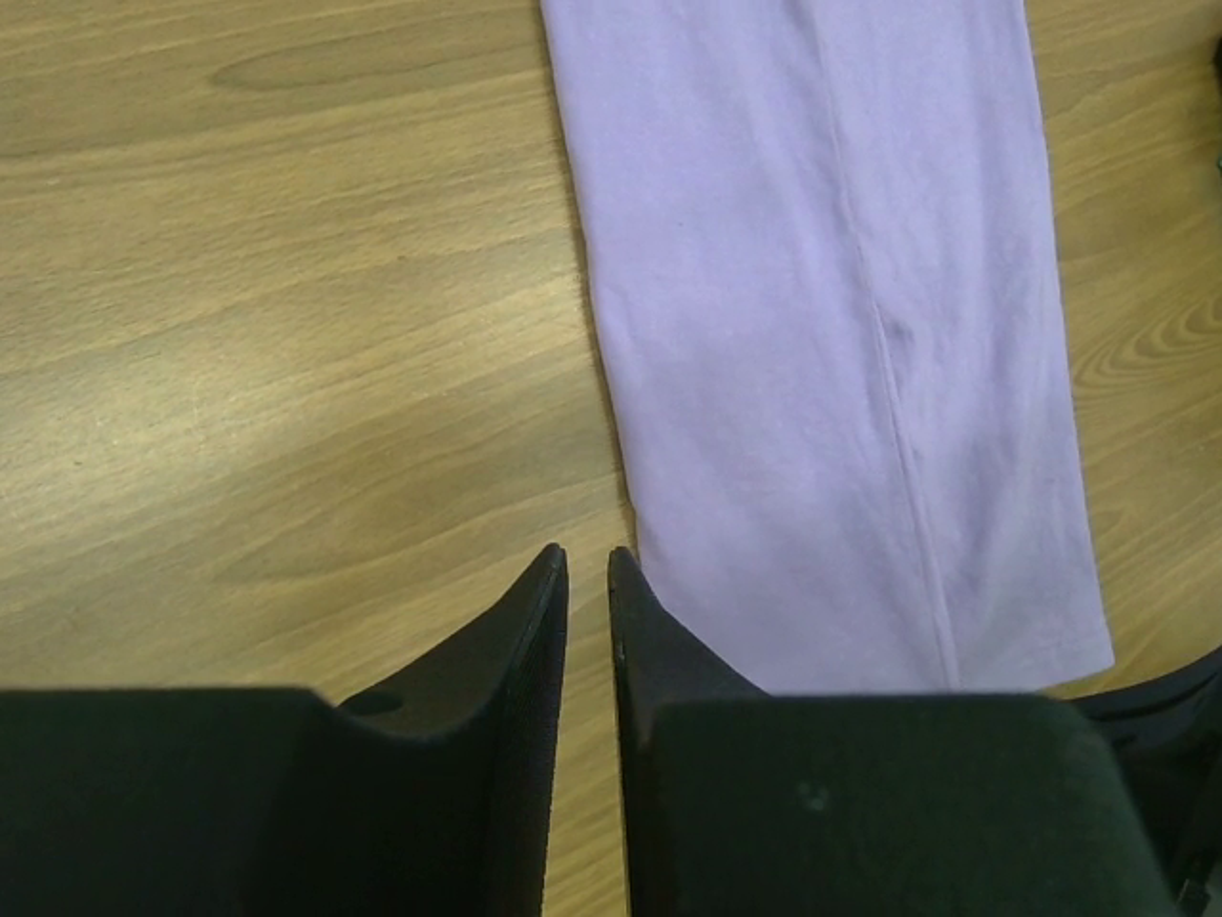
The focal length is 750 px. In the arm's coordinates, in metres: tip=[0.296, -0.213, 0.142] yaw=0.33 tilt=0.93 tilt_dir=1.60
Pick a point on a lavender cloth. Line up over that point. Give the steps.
Lavender cloth: at (812, 176)
Where the gripper would land: (471, 520)
Error right in the image ≈ 0.139 m
Error up in the image ≈ 0.138 m
Image right, in the arm's axes = (cos(yaw), sin(yaw)) = (cos(0.33), sin(0.33)) = (0.946, 0.324)
Image up, in the arm's axes = (-sin(yaw), cos(yaw)) = (-0.324, 0.946)
Move = error right × image right + error up × image up = 0.139 × (0.946, 0.324) + 0.138 × (-0.324, 0.946) = (0.087, 0.176) m
New position = tip + move = (0.296, -0.213) + (0.087, 0.176) = (0.383, -0.037) m
Length of the move = √(0.087² + 0.176²) = 0.196 m
Lined up before moving (within 0.02 m)? 0.196 ≥ 0.02, so no
